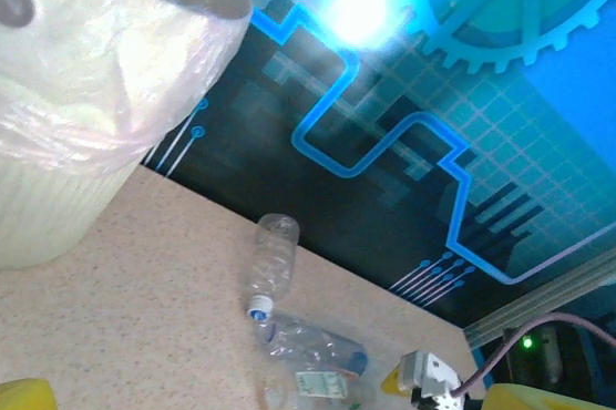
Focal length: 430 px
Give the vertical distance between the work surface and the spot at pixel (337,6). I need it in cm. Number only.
31.7
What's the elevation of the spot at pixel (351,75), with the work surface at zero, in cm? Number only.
26.7
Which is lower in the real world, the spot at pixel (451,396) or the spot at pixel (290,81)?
spot at pixel (451,396)
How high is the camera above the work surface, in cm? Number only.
38.5
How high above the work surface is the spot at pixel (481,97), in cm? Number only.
35.0
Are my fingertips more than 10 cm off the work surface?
Yes
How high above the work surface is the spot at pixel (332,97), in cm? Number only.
22.9
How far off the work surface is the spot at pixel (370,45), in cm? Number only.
30.9
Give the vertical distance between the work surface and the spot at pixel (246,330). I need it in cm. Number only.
0.0
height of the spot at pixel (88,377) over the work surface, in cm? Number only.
0.0
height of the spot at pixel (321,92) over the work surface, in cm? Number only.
22.7
